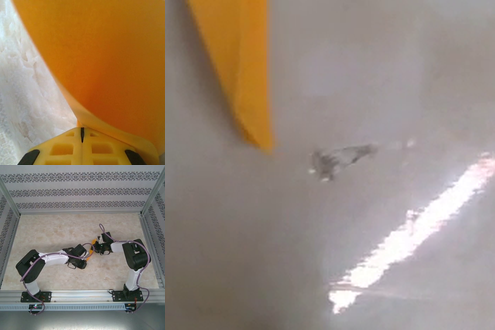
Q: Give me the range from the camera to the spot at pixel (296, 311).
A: Close to 103 mm.
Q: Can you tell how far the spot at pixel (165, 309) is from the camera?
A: About 96 mm.
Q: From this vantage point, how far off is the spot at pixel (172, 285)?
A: I'd say 96 mm.
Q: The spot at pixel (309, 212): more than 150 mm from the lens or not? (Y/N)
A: N
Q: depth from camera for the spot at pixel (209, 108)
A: 95 mm, roughly.
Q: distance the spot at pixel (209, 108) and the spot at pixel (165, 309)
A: It's about 36 mm.
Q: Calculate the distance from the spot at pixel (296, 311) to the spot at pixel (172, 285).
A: Roughly 23 mm in a straight line.
